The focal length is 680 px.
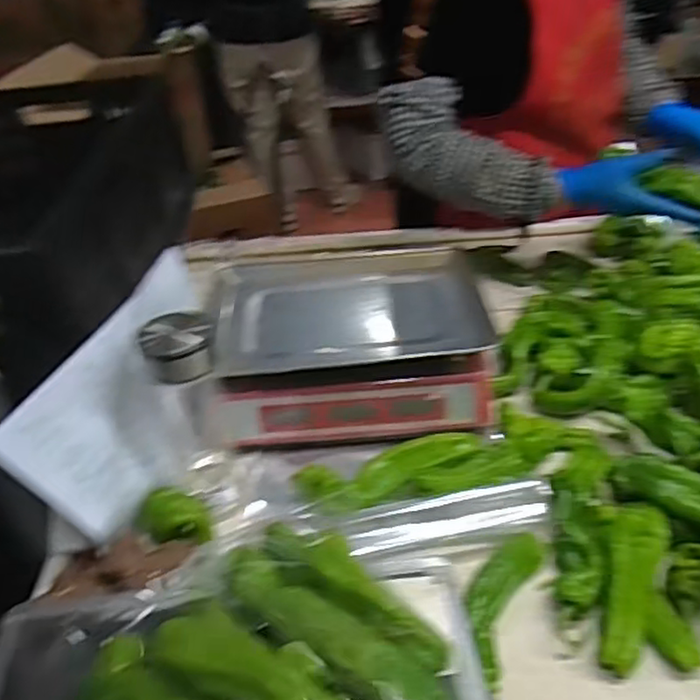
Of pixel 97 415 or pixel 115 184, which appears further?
pixel 115 184

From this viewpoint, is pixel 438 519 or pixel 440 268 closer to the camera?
pixel 438 519

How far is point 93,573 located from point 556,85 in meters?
0.805

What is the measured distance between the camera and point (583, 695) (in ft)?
1.803

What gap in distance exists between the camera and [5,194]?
3.954 ft

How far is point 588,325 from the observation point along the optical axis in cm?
88.7

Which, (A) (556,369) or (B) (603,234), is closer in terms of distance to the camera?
(A) (556,369)

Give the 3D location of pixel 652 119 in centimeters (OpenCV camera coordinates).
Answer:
(45.0, -34.3, 101.4)

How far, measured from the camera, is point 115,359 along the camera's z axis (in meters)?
0.635

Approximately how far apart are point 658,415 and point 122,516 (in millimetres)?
538

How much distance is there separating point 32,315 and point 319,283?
1.116ft

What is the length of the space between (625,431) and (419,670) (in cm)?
46.1

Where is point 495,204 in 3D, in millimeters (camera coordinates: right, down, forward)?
(191, -191, 891)

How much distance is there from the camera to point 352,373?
77.3cm

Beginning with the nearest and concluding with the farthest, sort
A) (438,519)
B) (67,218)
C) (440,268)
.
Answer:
1. (438,519)
2. (67,218)
3. (440,268)

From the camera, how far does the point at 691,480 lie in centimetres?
61.7

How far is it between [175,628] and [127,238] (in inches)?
23.44

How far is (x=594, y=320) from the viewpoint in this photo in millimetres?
894

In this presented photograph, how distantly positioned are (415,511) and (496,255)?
54.7 cm

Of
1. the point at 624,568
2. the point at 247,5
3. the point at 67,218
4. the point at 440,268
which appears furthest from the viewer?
the point at 247,5

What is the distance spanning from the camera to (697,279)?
3.013 ft

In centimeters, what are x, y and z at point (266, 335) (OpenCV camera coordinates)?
(-10.0, -1.7, 81.5)

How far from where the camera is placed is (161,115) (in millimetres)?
989
